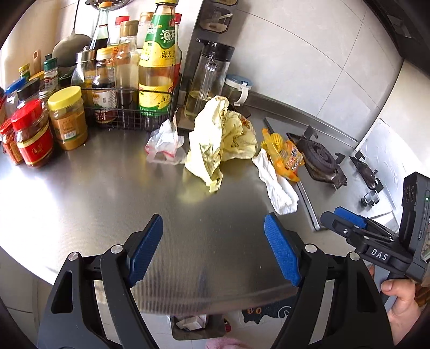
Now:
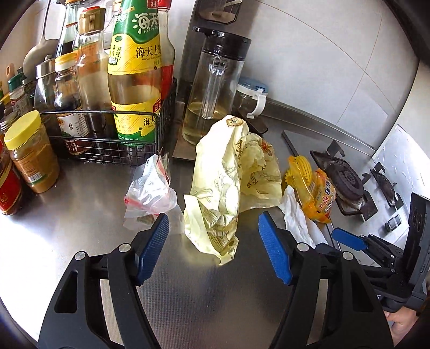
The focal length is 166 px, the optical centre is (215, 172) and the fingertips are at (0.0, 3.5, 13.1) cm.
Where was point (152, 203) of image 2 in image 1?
[165, 147]
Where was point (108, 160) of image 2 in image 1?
[130, 127]
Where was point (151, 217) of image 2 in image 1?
[164, 156]
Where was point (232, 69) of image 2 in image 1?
[221, 68]
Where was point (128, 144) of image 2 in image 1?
[148, 114]
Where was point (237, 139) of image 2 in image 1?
[221, 108]
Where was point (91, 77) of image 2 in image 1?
[124, 67]
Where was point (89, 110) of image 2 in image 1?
[122, 88]
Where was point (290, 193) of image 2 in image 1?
[263, 153]
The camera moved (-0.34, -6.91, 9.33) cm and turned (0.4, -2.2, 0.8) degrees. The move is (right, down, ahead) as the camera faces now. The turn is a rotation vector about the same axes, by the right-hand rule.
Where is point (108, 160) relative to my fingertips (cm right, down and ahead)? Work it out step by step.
Same point in image 1: (130, 127)
Lens distortion: too large to triangulate
Depth ≈ 21.7 cm
Right of the camera ≈ -16.4 cm
Down from the camera ≈ -2.0 cm
From the fingertips = (right, down, depth) - fingertips = (-16.4, -2.0, 21.7) - (0.0, 3.5, 13.1) = (-16.4, -5.5, 8.6) cm
Is that point where the fingertips would close? no
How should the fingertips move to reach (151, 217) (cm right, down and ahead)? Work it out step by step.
Same point in image 1: (164, 156)
Lens distortion: too large to triangulate
Depth ≈ 16.3 cm
Right of the camera ≈ -6.8 cm
Down from the camera ≈ 4.7 cm
From the fingertips = (right, down, depth) - fingertips = (-6.8, 4.7, 16.3) - (0.0, 3.5, 13.1) = (-6.8, 1.2, 3.2) cm
Is that point where the fingertips would close? no
